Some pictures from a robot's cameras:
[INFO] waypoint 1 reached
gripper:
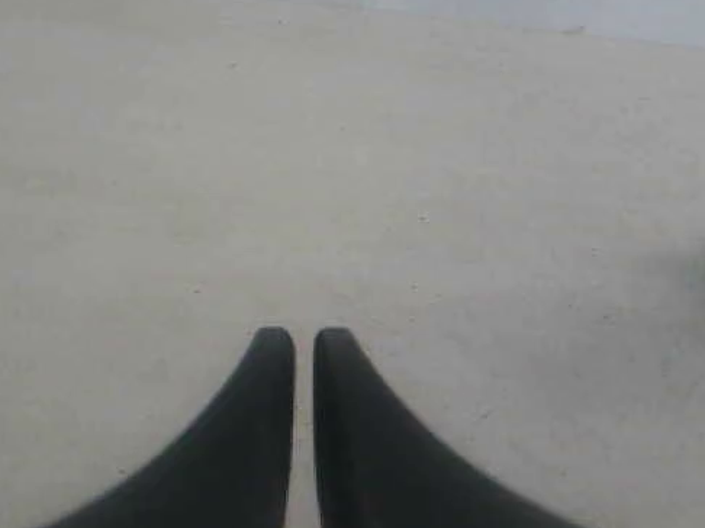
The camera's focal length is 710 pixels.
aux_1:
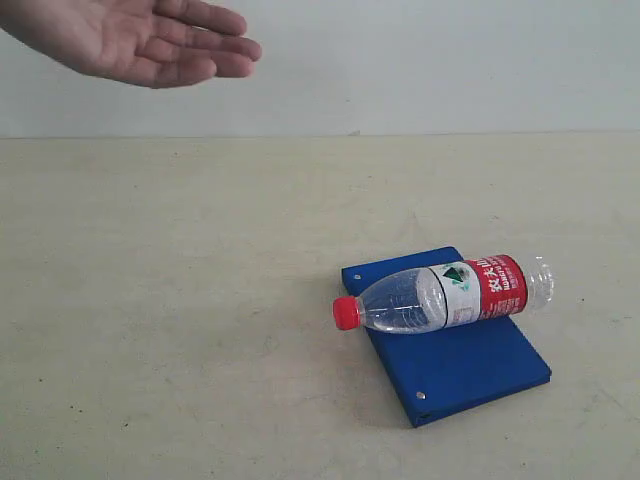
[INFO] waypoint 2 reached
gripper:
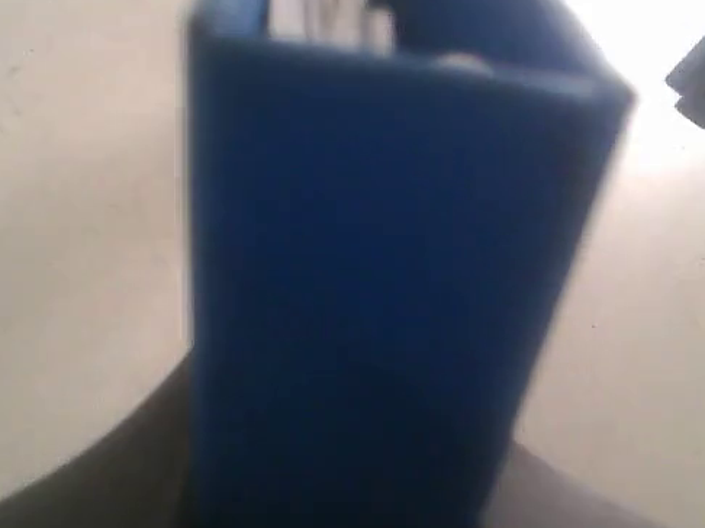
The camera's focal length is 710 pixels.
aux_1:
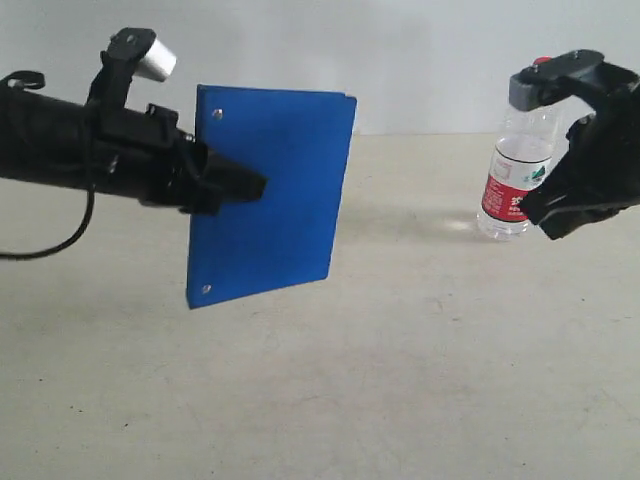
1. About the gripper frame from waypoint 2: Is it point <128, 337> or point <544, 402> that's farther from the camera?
Point <544, 402>
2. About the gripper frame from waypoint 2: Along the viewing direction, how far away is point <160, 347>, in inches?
12.6 inches
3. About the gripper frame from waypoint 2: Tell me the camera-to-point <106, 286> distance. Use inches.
12.9 inches
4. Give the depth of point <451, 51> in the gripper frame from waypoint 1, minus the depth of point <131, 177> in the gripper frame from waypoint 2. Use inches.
10.0 inches
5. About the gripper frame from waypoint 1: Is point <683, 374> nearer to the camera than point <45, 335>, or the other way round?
Point <45, 335>
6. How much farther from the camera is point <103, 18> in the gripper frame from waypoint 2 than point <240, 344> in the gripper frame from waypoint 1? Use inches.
3.8 inches
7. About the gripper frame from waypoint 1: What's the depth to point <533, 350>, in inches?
14.4 inches
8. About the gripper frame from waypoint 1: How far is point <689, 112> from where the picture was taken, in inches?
24.1 inches
